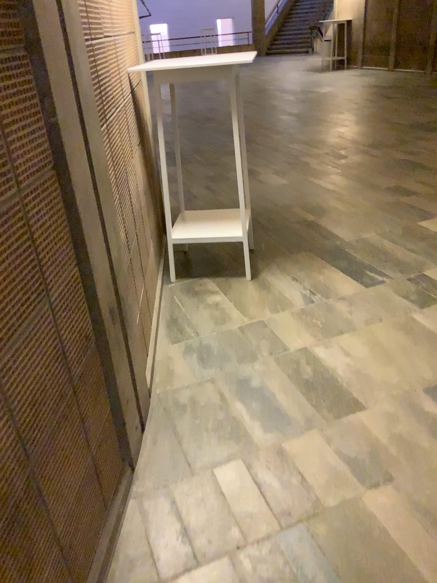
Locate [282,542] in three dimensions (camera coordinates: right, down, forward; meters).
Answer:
(0.19, 0.75, 1.41)

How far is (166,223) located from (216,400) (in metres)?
1.19

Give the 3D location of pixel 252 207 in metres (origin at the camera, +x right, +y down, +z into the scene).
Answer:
(0.29, -0.63, 3.93)

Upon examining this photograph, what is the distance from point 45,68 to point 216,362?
1431mm

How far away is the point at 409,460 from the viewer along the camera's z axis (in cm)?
164

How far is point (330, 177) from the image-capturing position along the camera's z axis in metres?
4.43

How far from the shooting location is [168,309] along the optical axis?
2.64 metres

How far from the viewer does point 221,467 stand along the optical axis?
5.48ft

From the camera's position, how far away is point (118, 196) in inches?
72.7

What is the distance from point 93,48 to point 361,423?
1639mm

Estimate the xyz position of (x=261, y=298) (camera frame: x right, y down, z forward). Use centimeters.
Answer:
(24, 7, 265)

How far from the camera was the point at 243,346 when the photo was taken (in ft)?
7.49

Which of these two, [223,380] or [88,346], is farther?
[223,380]

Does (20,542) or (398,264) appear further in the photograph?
(398,264)

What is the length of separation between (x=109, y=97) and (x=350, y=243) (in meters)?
1.94

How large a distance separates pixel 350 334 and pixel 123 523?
1.33m

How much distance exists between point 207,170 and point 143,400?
3.27 meters

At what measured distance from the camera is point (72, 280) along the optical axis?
4.06 ft

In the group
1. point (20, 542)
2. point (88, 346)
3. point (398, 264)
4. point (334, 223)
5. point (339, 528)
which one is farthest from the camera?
point (334, 223)

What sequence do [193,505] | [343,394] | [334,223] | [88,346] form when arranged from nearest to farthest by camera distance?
[88,346]
[193,505]
[343,394]
[334,223]

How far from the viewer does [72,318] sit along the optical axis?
4.05ft

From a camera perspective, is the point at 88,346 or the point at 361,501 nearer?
the point at 88,346

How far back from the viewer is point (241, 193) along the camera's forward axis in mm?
2938
